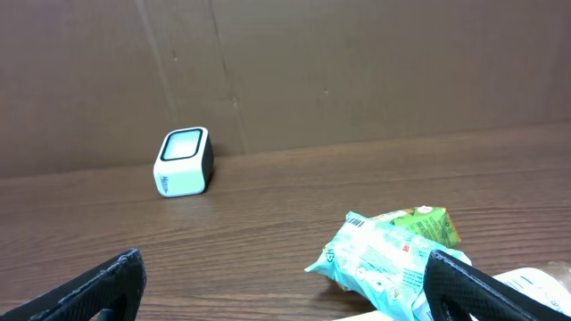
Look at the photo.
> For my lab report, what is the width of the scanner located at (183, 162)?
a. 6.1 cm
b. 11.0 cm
b
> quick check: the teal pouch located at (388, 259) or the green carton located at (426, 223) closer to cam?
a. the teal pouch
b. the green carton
a
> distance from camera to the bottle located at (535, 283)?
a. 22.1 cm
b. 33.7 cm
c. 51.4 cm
a
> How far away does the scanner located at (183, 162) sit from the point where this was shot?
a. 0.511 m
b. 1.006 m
a
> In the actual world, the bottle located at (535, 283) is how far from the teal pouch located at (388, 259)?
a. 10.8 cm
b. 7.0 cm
a
